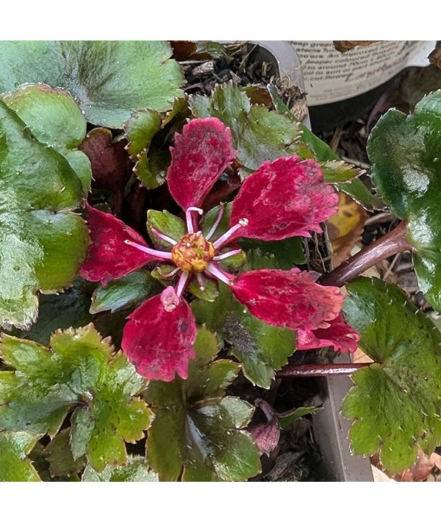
| the red leaf at (288, 298) distance to camera | 0.177 metres |
| range point (418, 321) to the red leaf at (288, 298) | 0.053 metres |
| the green leaf at (201, 422) camera range | 0.200 metres |
| distance camera to point (406, 308) | 0.217 metres |
| the plant stem at (368, 257) camera distance | 0.216 metres |
| camera-to-point (434, 241) distance | 0.207 metres |
| range the plant stem at (368, 257) to the green leaf at (201, 422) | 0.057 metres |
